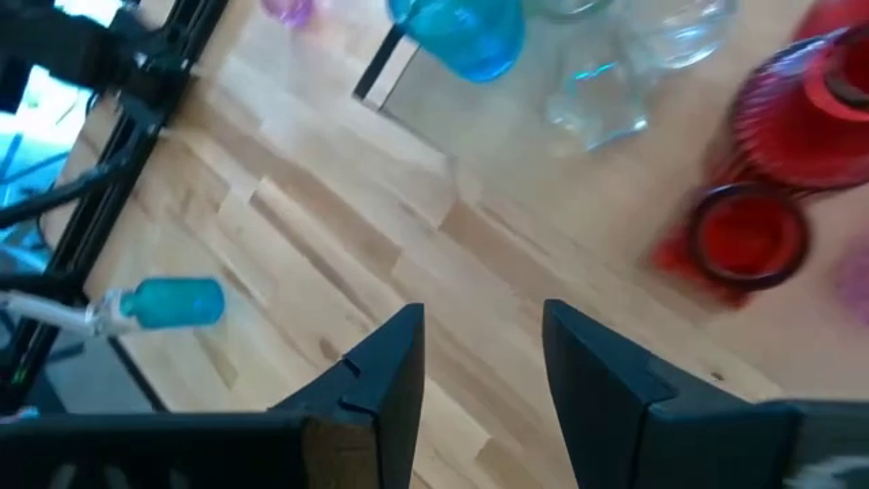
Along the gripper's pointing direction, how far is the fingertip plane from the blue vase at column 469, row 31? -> 17.3 centimeters
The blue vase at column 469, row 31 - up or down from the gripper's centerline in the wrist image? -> up
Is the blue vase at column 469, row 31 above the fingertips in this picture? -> yes
